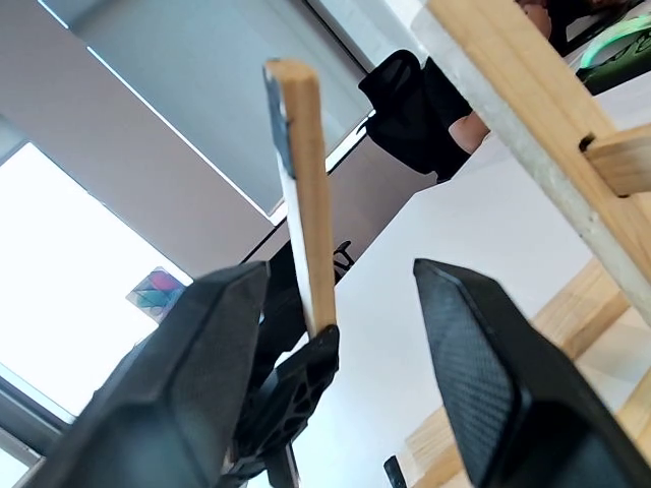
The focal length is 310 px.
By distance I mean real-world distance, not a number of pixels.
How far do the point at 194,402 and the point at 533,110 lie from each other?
0.516 ft

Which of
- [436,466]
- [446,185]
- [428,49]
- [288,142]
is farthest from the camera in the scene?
[446,185]

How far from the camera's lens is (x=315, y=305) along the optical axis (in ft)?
0.41

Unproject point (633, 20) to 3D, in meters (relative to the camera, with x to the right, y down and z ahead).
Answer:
(0.530, -0.416, 0.510)

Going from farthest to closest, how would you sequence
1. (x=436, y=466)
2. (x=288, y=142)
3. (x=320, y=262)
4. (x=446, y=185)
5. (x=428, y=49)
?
(x=446, y=185)
(x=436, y=466)
(x=428, y=49)
(x=320, y=262)
(x=288, y=142)

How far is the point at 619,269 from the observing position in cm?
13.3

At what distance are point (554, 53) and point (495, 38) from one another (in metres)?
0.03

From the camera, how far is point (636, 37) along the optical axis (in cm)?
50.5

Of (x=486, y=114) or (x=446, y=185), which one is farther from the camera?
(x=446, y=185)

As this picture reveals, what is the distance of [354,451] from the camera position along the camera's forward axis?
309 mm

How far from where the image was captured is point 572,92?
0.420ft

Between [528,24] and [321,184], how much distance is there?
0.404 ft

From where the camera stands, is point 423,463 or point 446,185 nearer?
point 423,463

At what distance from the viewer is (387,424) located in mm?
305

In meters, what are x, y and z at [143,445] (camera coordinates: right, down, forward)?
(-0.033, 0.033, 0.055)

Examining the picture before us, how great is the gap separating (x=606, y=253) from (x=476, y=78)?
0.309ft

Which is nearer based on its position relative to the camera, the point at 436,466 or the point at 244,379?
the point at 244,379

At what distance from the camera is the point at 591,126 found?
12.8 cm

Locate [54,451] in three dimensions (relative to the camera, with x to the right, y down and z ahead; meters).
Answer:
(-0.040, 0.028, 0.045)

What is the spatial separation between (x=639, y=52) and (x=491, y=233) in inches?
15.95

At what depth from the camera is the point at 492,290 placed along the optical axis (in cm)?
7.0

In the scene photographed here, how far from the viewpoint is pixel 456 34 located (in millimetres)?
127

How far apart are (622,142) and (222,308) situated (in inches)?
5.92
